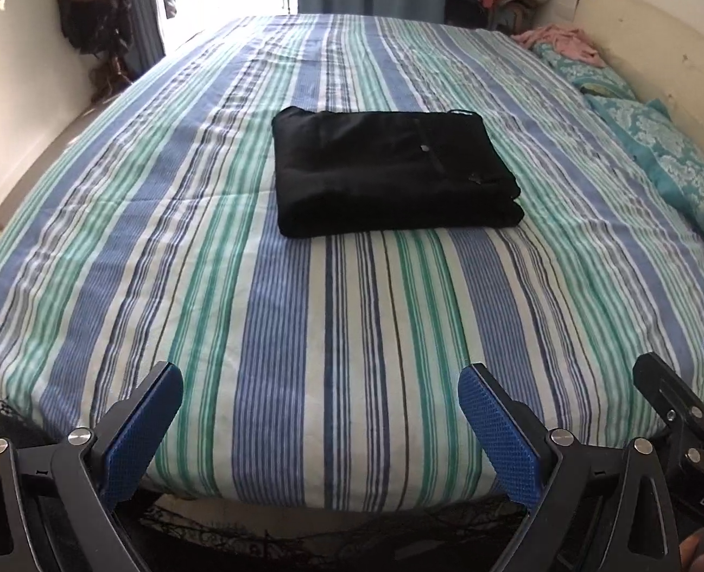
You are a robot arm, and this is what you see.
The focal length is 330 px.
Now find how far the surface at (541,355) is from the blue-and-green striped bedsheet at (267,322). In inches, please. Digits only.
=> 9.9
Now find how far the surface at (359,352) is from the surface at (358,315). In inches, please. Digits only.
=> 1.4
Now find how far the surface at (441,122) is from the surface at (484,318). In inches, please. Digits only.
=> 10.8
Now find how far the surface at (302,229) is from the surface at (190,264). In inches, please. Digits only.
=> 4.7
Hey, which is nearer the camera, the blue-and-green striped bedsheet at (267,322) or the surface at (441,122)?
=> blue-and-green striped bedsheet at (267,322)
